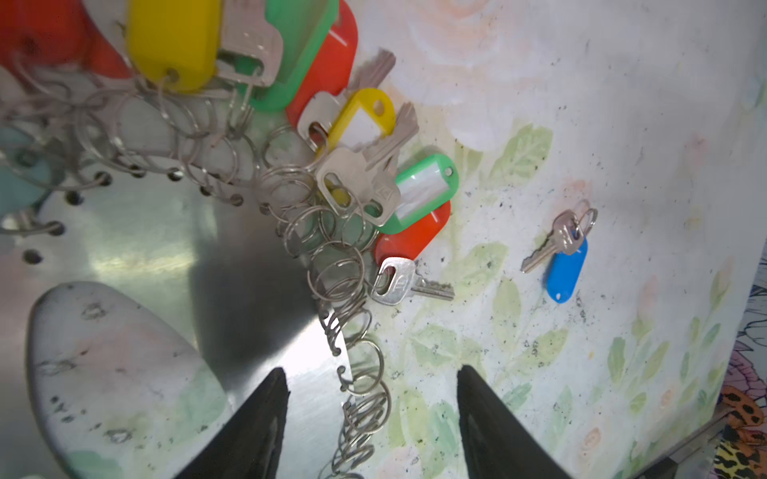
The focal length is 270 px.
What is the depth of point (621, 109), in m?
0.187
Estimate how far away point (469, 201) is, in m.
0.146
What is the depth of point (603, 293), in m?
0.219
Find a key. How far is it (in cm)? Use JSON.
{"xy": [406, 283], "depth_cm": 13.6}
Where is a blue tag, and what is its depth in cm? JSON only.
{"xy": [565, 266], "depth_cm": 18.0}
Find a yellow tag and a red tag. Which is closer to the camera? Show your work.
Yellow tag: pixel (171, 27), depth ≈ 7.9 cm
Red tag: pixel (403, 245), depth ≈ 13.1 cm
Compare the depths: 7.9 < 13.1
Answer: yellow tag
